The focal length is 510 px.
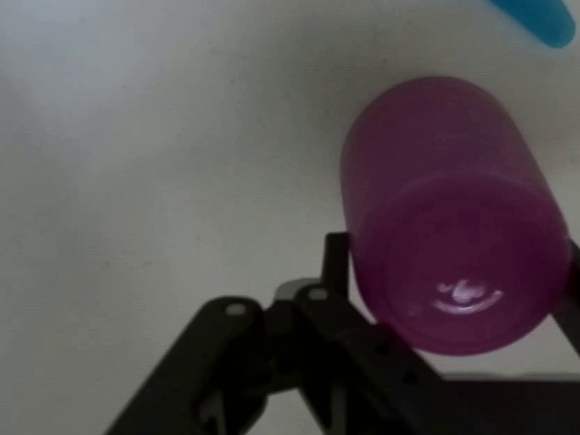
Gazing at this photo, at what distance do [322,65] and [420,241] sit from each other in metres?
0.095

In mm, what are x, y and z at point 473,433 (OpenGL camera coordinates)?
(26, -30, -70)

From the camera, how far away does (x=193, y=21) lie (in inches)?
7.91

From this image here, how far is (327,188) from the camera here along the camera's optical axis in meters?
0.223

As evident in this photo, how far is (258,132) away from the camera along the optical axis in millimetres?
217

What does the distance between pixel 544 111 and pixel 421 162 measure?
0.294 ft

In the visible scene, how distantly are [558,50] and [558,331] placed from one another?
134 mm

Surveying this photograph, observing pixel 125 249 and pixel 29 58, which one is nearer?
pixel 29 58

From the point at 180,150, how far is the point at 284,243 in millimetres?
61

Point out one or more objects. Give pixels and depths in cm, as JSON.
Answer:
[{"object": "cup", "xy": [443, 130], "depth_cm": 15.2}]

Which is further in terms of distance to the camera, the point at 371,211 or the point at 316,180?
the point at 316,180

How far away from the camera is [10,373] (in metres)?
0.294

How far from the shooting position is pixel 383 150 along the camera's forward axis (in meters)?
0.160

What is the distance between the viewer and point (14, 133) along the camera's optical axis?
228mm

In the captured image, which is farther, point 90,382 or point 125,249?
point 90,382

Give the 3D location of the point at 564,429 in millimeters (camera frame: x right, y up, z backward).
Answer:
(45, -35, -80)

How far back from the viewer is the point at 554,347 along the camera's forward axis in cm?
24.2

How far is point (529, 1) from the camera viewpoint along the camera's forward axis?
175mm
